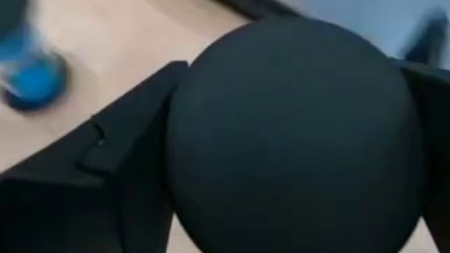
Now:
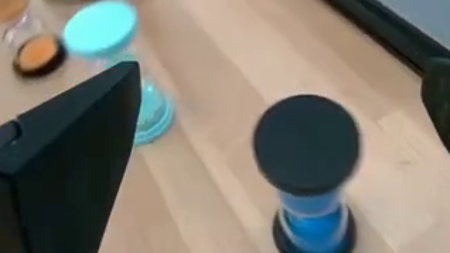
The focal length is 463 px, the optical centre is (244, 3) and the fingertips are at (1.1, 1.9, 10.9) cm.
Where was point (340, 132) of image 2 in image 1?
out of view
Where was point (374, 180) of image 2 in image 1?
[79, 30]
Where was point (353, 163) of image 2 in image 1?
[25, 10]
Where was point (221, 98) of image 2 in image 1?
out of view
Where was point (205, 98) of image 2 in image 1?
out of view
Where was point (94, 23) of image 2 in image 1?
out of view
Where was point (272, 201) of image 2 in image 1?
out of view
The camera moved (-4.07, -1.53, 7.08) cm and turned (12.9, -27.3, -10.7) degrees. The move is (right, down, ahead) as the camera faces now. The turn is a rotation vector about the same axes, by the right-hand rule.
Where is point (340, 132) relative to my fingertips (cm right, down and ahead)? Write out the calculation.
In image 1: out of view, so can't triangulate
Depth ≈ 19.6 cm
Right of the camera = (x − centre x) × depth / focal length = (340 − 244) × 19.6 / 463 = 4.1 cm
Down from the camera = (y − centre y) × depth / focal length = (132 − 3) × 19.6 / 463 = 5.5 cm
Offset = (right, down, depth) − fingertips = (4.1, 5.5, 19.6) − (1.1, 1.9, 10.9) = (3.0, 3.6, 8.7) cm
Would the fingertips close on that exact spot? no
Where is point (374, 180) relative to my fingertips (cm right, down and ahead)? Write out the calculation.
In image 1: (79, 30)
Lens distortion: small
With the camera's turn undone = (79, 30) rotated by (-12.9, 27.3, 10.7) degrees = (293, 124)
Shift in x = 293 − 374 = -81 px
Pixels from centre = 293 − 244 = 49 px
Depth = (focal length × move right − pixels from centre × move ahead) / shift = (463 × (-4.07) − 49 × 7.08) / (-81) = (-1884.41 − 346.92) / (-81) = -2231.33 / (-81) = 27.5 cm
Right of the camera = (x − centre x) × depth / focal length = (374 − 244) × 27.5 / 463 = 7.7 cm
Down from the camera = (y − centre y) × depth / focal length = (180 − 3) × 27.5 / 463 = 10.5 cm
Offset = (right, down, depth) − fingertips = (7.7, 10.5, 27.5) − (1.1, 1.9, 10.9) = (6.6, 8.6, 16.6) cm
Would the fingertips close on that exact spot? no
